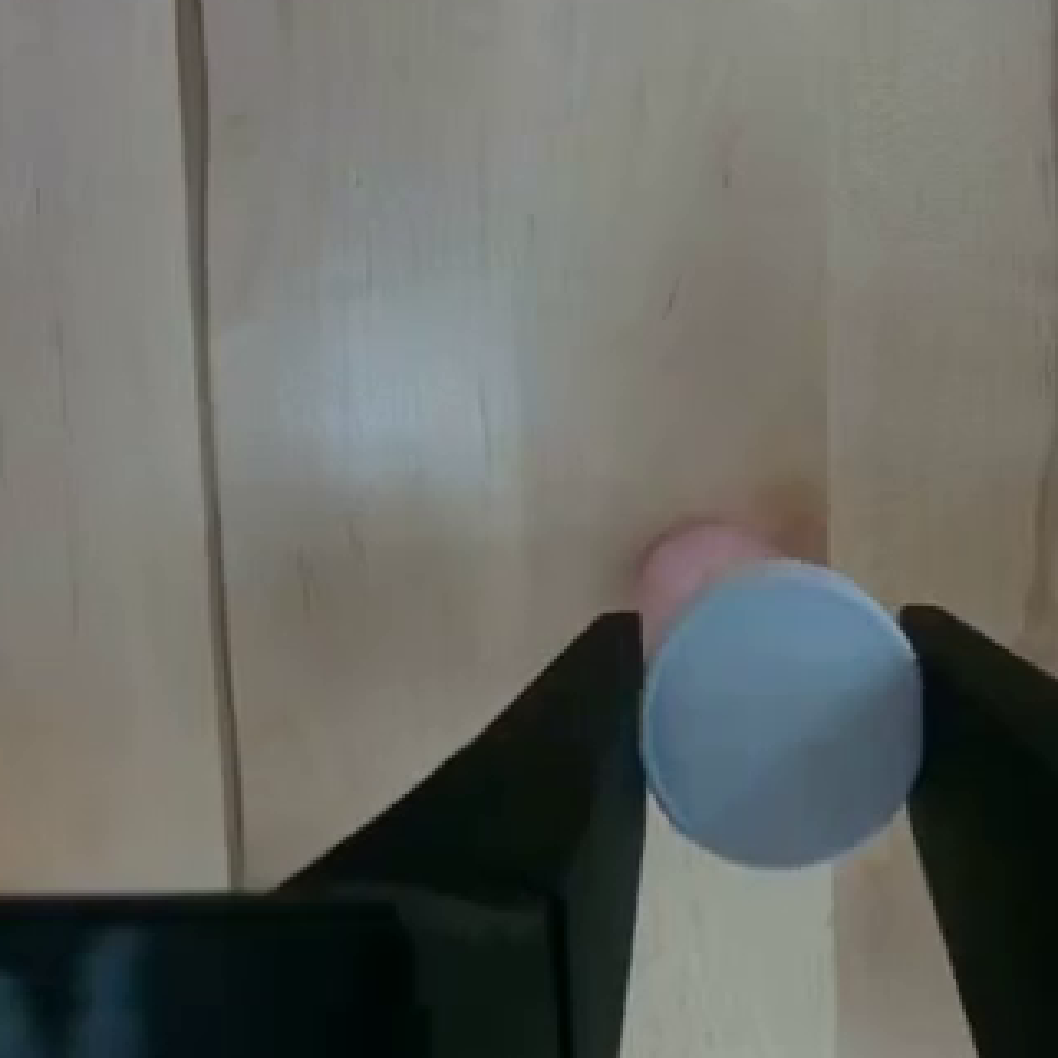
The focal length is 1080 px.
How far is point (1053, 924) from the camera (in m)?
0.071
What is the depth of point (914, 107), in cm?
15.6
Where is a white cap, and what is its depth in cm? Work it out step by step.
Position in the image: (779, 677)
Endpoints: (781, 561), (781, 865)
Span in pixels = 865 - 561 = 304 px
Real span: about 2.5 cm
Depth = focal length * real span / span in pixels = 1080 * 2.5 / 304 = 8.9 cm
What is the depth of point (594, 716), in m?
0.080
